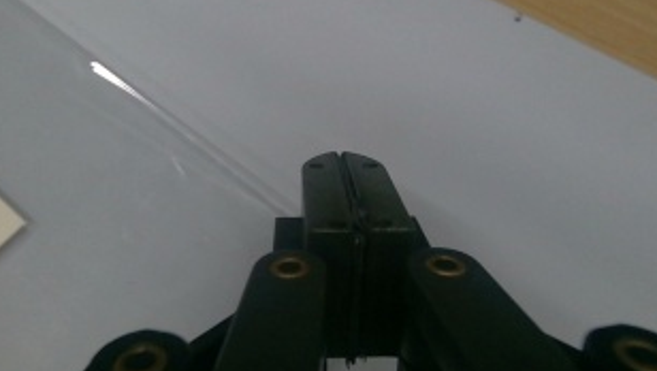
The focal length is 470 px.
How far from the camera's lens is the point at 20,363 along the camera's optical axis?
112 mm

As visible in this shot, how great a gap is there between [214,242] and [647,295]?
0.400 ft

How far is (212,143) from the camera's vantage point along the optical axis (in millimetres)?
138

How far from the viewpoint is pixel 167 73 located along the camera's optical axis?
0.480ft

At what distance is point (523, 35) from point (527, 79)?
2.0cm

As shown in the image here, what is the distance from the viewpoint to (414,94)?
6.03 inches

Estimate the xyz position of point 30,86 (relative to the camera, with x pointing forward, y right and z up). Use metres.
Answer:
(0.139, -0.094, 0.031)

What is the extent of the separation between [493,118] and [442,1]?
0.165 feet

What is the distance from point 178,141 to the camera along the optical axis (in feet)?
0.450

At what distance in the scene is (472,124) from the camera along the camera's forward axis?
151 millimetres

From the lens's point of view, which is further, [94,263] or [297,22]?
[297,22]

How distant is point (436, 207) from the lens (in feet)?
0.456

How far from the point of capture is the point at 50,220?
0.125 m

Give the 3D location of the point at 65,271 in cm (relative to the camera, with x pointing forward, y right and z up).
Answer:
(12.1, -7.0, -2.3)

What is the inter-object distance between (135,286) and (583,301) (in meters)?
0.122

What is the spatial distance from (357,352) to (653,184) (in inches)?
4.79

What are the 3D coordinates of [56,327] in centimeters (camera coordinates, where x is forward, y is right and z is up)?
(11.6, -6.9, -3.6)

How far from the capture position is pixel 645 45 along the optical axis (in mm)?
198
